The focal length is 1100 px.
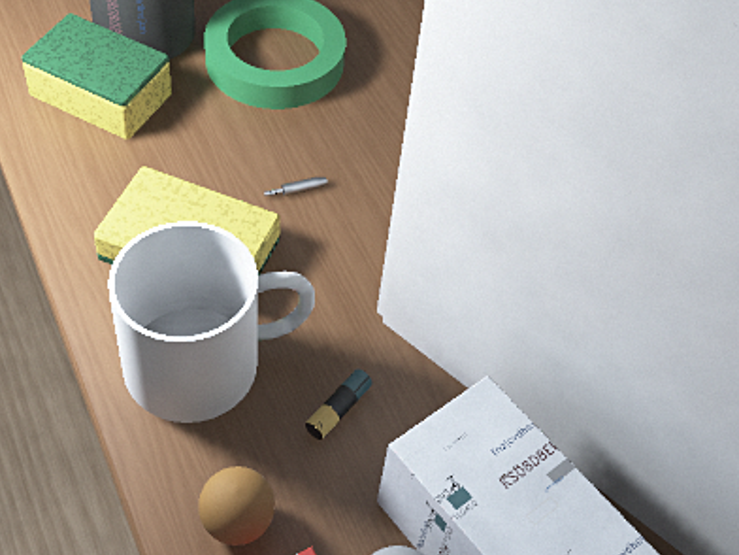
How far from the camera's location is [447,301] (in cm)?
66.3

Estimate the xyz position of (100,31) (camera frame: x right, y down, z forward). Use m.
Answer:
(-0.202, -0.185, 0.817)

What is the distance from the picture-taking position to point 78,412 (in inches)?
60.61

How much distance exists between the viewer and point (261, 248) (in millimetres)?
727

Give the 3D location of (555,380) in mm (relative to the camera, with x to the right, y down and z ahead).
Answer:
(107, 59, 636)

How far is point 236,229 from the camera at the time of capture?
733mm

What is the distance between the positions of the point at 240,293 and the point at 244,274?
0.025m

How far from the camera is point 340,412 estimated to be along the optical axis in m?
0.677

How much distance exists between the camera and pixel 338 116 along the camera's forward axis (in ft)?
2.762

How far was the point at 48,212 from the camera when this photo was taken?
0.764 meters

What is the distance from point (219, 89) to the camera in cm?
84.8

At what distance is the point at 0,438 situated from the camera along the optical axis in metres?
1.507

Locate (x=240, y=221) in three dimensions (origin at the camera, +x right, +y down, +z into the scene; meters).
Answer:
(-0.087, -0.037, 0.738)

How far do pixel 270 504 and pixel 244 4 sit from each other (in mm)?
432
